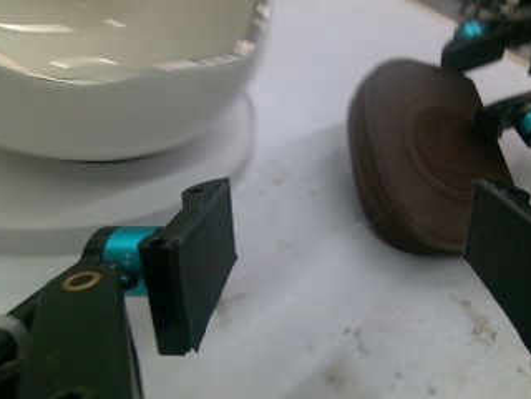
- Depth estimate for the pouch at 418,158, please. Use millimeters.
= 182
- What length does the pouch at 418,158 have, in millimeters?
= 109
